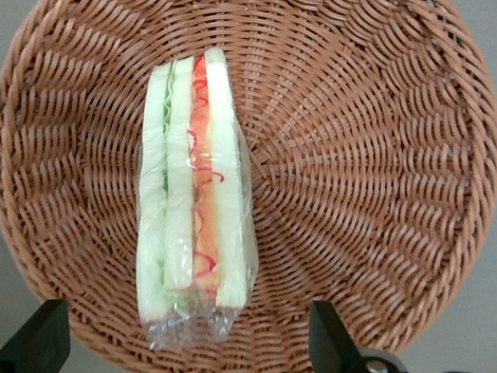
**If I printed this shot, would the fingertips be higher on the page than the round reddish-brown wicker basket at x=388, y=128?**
No.

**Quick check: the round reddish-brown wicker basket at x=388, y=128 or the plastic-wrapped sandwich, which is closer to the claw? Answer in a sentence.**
Of the two candidates, the round reddish-brown wicker basket and the plastic-wrapped sandwich, the one nearest the TCP is the plastic-wrapped sandwich.

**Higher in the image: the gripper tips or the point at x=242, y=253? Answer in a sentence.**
In the image, the point at x=242, y=253 appears higher than the gripper tips.

